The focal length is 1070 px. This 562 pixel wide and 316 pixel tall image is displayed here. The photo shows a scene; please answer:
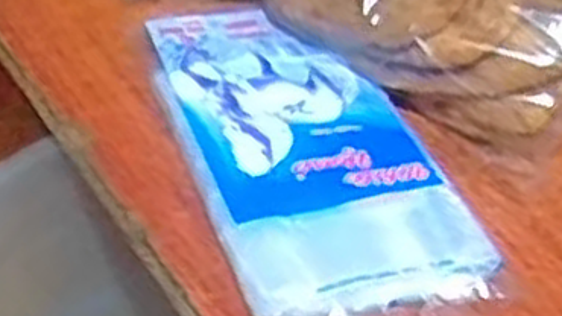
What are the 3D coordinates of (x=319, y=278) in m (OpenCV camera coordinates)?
(0.015, 0.047, 0.420)

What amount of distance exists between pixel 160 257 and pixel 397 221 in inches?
3.87

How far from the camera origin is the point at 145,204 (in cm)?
45.4

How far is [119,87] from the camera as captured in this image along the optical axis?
1.684 feet

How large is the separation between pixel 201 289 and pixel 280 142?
8.5 centimetres

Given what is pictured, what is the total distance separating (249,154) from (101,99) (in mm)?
87

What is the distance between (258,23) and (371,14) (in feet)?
0.221

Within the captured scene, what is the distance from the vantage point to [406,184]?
456 millimetres

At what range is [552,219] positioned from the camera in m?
0.477

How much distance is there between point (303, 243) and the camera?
433 millimetres

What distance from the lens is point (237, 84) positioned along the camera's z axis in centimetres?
50.3

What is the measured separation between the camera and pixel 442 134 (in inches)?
19.98

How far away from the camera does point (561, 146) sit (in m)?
0.514

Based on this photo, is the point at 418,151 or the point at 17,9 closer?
the point at 418,151

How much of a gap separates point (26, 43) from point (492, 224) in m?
0.241

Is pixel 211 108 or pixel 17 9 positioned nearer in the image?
pixel 211 108

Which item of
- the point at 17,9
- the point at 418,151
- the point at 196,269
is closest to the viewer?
the point at 196,269

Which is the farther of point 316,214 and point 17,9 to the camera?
point 17,9

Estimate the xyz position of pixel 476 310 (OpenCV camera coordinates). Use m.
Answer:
(0.076, 0.060, 0.426)

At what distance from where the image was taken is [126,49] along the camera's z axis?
0.535 m

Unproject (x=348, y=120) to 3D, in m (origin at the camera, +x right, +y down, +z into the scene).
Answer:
(0.030, -0.017, 0.490)

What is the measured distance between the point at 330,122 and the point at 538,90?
90 mm

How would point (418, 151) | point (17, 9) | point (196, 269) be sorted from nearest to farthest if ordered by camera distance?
point (196, 269) < point (418, 151) < point (17, 9)
